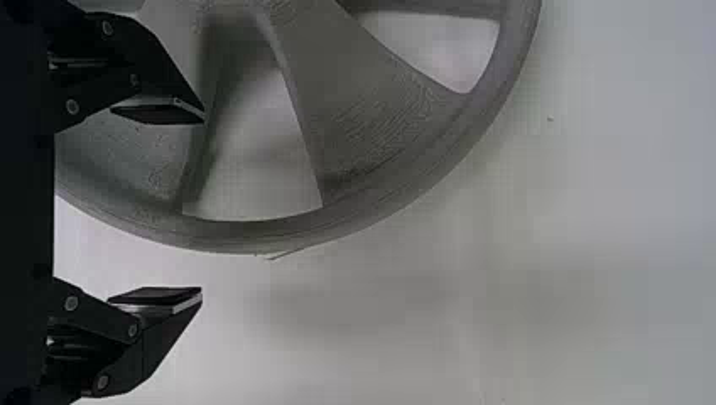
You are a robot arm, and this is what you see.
### Which one is deeper in the image, the spot at (x=189, y=240) or the spot at (x=622, y=183)?
spot at (x=622, y=183)

### Can you tell how far the spot at (x=580, y=260) is from the camera, in centimeters? Just the number.
20.4

### At what distance from the camera does the spot at (x=411, y=193) appear, in centimeters? Just the number.
16.9

### What is the true 3D distance from the spot at (x=189, y=240) to the spot at (x=580, y=260), in centimeters? Just the number.
20.5

### Depth estimate for the spot at (x=350, y=257), please. (in centimeters) Just the number.
20.9

### Please tell me the depth of the spot at (x=228, y=213) as seen from the camera. (in centimeters) Just the number.
20.8

